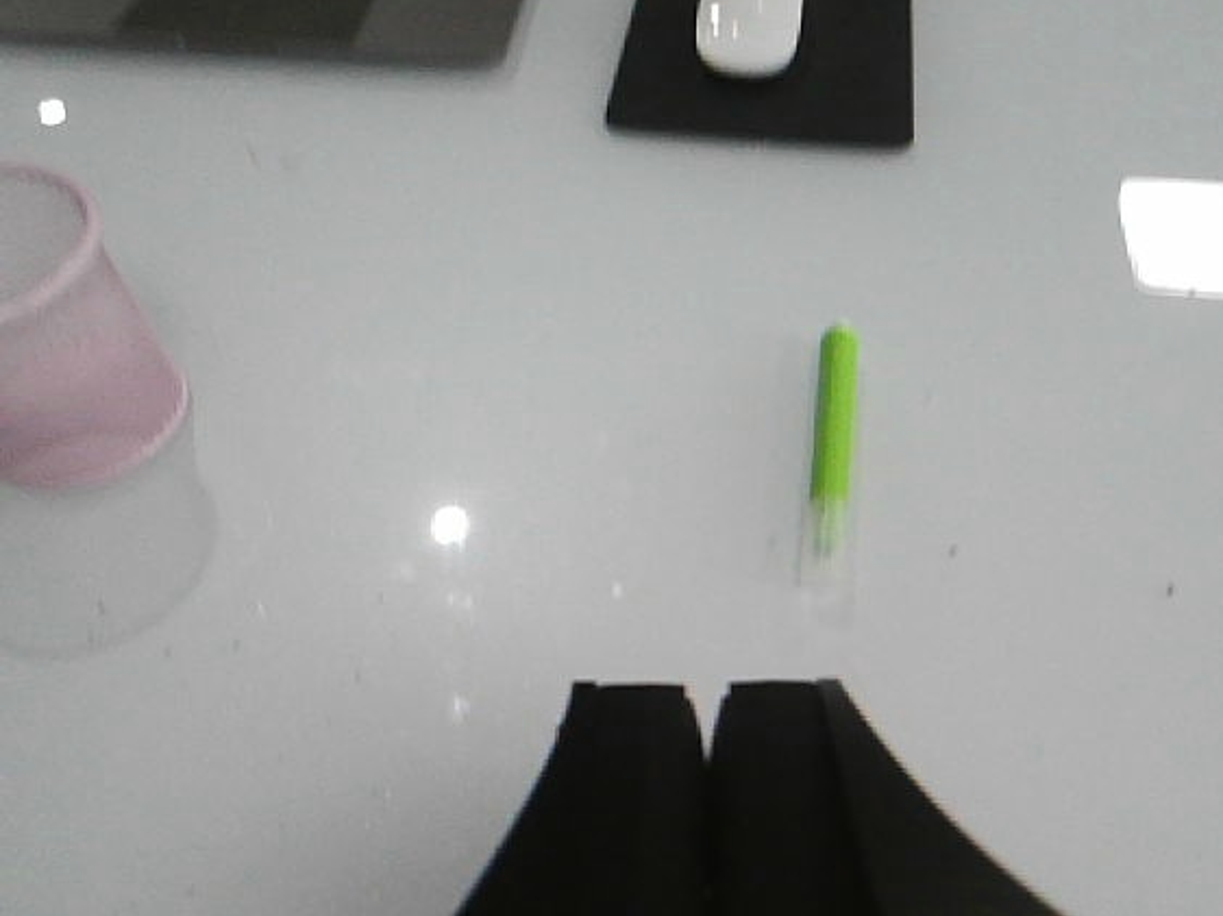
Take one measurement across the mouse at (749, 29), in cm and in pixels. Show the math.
Real span ≈ 5.3 cm
Edges: (697, 29), (799, 29)
Apparent span = 799 − 697 = 102 px
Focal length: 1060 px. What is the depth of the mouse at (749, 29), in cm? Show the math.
Depth = focal length × real span ÷ apparent span = 1060 × 5.3 ÷ 102 = 55.1 cm
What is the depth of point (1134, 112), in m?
0.539
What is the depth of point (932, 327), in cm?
45.9
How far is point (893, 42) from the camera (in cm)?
57.0
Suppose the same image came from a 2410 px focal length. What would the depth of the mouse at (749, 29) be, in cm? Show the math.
Depth = focal length × real span ÷ apparent span = 2410 × 5.3 ÷ 102 = 125.2 cm
